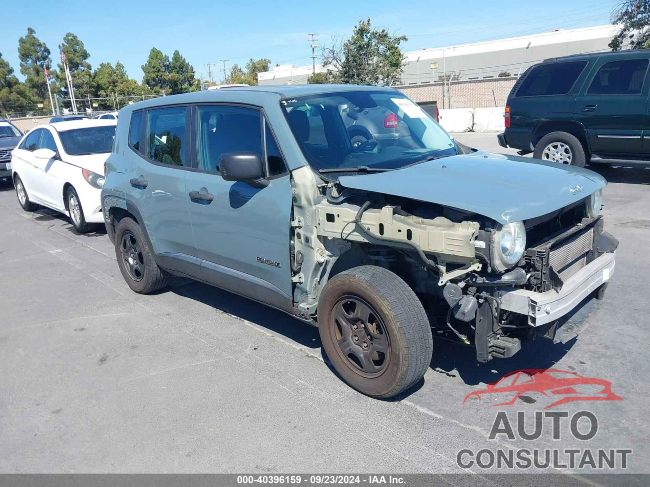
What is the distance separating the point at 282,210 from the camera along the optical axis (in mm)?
3955

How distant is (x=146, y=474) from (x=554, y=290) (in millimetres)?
2552

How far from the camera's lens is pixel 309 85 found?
475cm

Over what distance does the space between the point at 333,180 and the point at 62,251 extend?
5.85 metres

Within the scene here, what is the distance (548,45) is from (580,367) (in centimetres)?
5792

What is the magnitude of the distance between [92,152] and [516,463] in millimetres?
8717

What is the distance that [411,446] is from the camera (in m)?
3.18

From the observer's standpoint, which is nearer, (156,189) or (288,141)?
(288,141)

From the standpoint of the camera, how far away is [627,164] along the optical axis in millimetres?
9445

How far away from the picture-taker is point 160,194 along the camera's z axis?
5.09 meters

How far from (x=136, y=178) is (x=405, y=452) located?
12.1 feet

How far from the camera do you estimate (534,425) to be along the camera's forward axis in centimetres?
334

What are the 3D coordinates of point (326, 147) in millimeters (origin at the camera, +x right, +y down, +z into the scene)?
(9, -695, 4070)

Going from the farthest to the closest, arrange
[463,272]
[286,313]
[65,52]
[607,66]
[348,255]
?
[65,52] > [607,66] > [286,313] > [348,255] > [463,272]

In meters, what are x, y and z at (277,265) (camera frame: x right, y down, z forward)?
(-0.35, 0.16, 4.12)

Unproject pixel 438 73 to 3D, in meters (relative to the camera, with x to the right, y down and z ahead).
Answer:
(11.62, -17.36, 57.25)

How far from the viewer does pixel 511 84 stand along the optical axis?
2850 centimetres

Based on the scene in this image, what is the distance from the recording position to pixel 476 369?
403 cm

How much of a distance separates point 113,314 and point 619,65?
883 centimetres

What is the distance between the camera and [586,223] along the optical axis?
390 cm

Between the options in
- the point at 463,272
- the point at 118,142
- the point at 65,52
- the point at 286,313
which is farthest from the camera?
the point at 65,52

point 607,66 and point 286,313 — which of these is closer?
point 286,313

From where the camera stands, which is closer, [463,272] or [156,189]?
[463,272]
